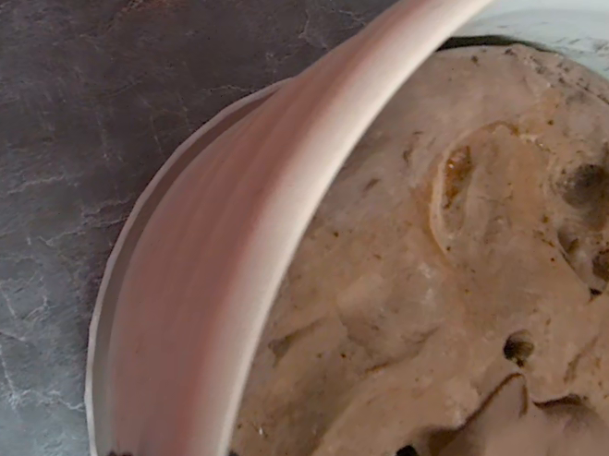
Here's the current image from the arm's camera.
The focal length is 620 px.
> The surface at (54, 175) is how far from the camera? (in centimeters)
23.2cm
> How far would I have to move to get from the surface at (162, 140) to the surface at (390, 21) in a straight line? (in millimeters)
176mm
